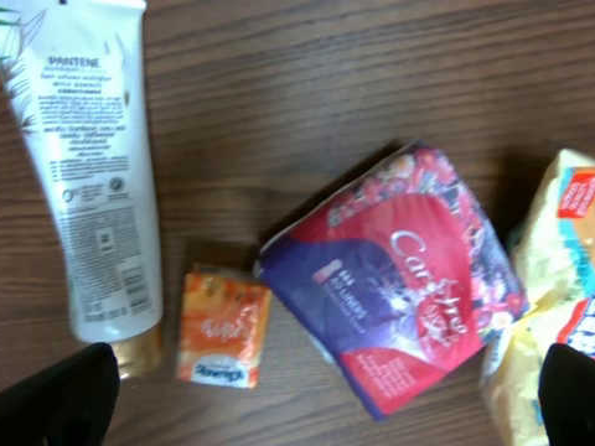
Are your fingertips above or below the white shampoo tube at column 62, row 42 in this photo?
Below

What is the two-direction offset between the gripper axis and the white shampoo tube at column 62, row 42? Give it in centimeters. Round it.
12 cm left, 7 cm up

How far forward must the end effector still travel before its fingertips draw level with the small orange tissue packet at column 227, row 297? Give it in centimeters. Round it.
~13 cm

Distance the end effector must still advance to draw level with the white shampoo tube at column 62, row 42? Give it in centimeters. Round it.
~14 cm

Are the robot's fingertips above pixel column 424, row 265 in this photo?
No

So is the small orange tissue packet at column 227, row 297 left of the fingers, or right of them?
Left

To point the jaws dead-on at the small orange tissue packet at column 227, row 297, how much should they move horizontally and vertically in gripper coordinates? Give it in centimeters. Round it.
6 cm left, 7 cm down

